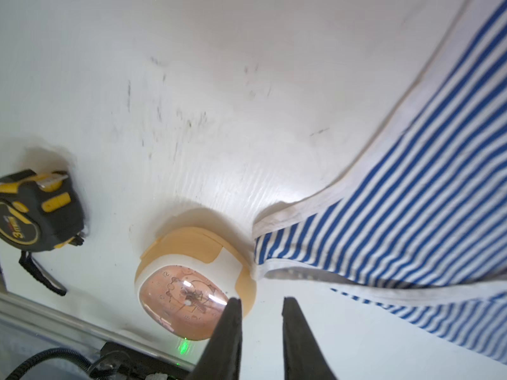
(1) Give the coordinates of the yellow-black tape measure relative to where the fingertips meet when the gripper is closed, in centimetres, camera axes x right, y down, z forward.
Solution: (-18.0, -3.3, 7.3)
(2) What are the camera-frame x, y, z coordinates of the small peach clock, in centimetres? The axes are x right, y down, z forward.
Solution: (-6.1, 8.3, 17.7)
